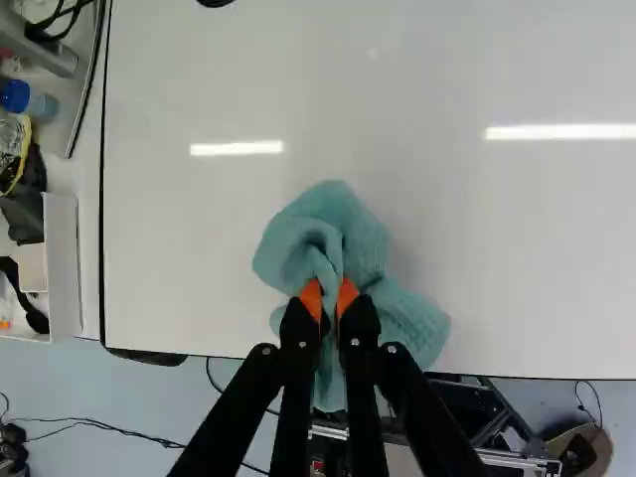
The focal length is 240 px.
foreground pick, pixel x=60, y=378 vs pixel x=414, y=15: pixel x=414, y=15
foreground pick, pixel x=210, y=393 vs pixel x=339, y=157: pixel x=339, y=157
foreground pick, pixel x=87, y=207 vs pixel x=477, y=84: pixel x=477, y=84
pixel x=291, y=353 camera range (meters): 0.122
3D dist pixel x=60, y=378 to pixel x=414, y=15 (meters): 2.317
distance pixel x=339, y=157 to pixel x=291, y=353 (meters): 0.223
